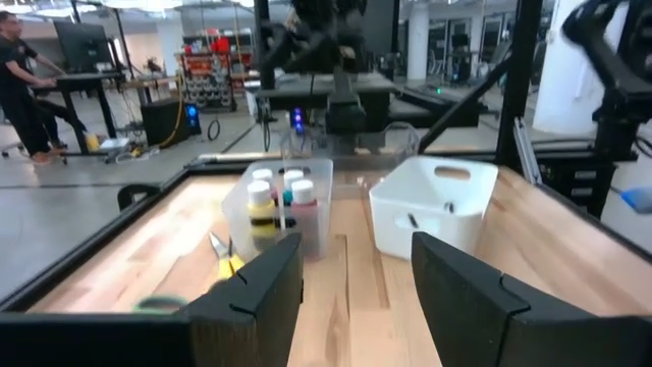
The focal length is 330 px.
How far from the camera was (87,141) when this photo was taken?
382.9 centimetres

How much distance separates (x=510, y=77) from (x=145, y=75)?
4.88 m

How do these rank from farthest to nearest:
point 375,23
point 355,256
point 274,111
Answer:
point 274,111 → point 375,23 → point 355,256

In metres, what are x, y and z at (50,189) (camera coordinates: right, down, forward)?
(-2.695, 0.025, 3.155)

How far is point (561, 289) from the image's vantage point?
0.36m

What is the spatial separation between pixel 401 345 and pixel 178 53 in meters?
5.14

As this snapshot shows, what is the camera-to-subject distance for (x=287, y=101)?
105.7cm

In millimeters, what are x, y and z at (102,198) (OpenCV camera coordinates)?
(-2018, 104, 2911)

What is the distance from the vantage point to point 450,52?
14.171 feet

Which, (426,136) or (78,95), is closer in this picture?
(426,136)

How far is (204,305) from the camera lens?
0.06m

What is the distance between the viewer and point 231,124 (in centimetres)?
515.4

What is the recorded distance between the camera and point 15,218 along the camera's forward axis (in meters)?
2.60

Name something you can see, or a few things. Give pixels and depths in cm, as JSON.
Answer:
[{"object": "bottles", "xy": [303, 212], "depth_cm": 38.9}, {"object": "yellow scissors", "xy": [226, 259], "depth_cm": 44.4}]

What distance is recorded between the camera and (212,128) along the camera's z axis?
4902mm

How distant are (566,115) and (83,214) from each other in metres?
4.53

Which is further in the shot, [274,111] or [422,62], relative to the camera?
[422,62]

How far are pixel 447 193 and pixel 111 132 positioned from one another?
4.54 m
